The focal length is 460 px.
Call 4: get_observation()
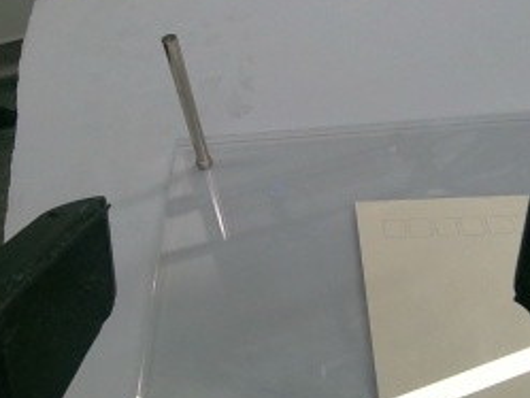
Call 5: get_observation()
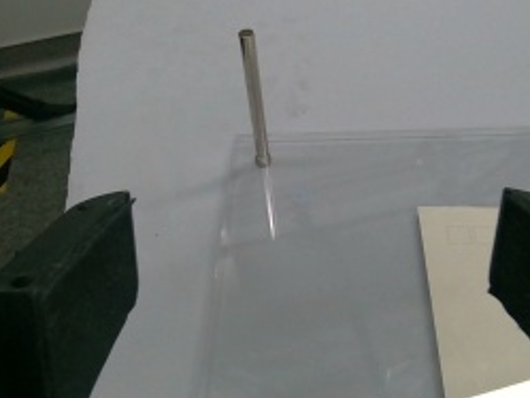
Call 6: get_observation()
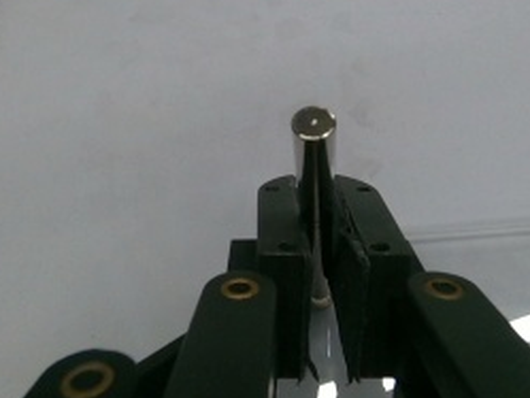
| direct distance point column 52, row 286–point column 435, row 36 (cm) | 15 |
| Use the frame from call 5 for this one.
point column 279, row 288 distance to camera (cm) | 18 |
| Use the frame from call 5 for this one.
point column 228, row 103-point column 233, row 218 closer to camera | point column 233, row 218 |
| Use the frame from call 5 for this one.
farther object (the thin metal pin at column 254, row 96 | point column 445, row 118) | point column 445, row 118 |
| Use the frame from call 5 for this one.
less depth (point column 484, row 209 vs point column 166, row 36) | point column 484, row 209 |
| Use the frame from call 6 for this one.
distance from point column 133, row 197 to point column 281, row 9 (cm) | 10 |
